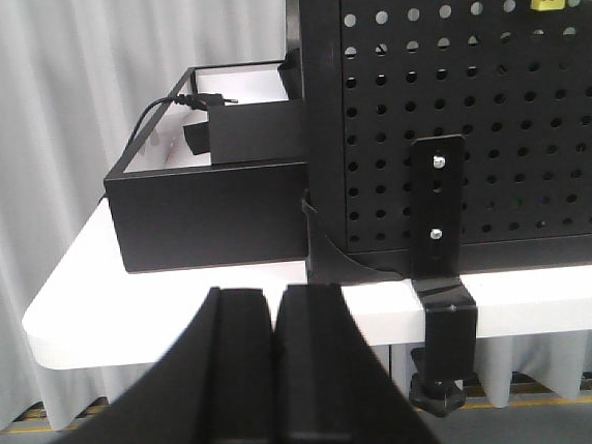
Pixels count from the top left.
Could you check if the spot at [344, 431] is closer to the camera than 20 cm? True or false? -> True.
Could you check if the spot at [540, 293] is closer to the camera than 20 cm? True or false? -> False.
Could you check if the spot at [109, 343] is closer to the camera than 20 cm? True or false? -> False.
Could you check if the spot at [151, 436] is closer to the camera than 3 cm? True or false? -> False.
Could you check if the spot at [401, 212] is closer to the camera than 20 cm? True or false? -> False.
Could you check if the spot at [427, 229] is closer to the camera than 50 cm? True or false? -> True.
